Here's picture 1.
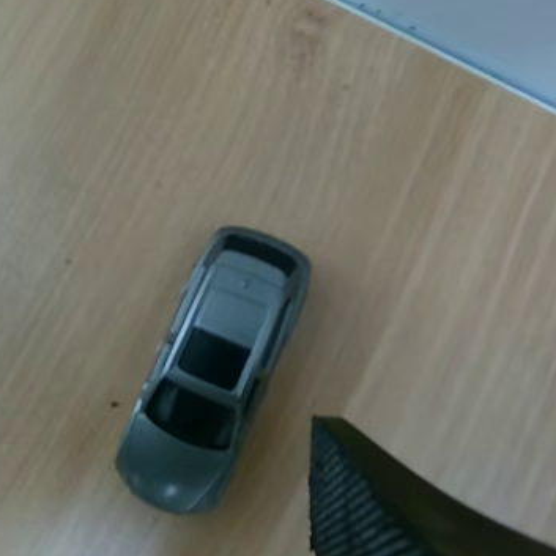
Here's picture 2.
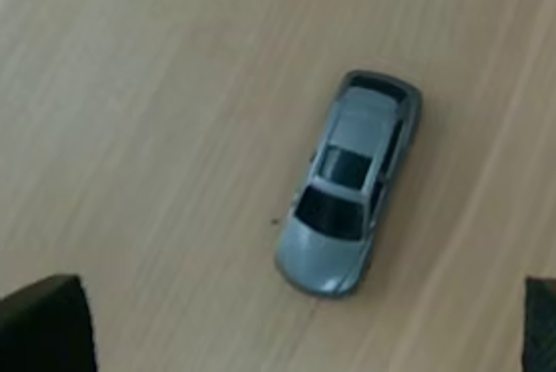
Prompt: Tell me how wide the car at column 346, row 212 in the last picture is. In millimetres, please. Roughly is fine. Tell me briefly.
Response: That'd be about 23 millimeters.

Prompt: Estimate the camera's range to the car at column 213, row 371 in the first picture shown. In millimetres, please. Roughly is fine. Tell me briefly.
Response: It's about 131 millimeters away.

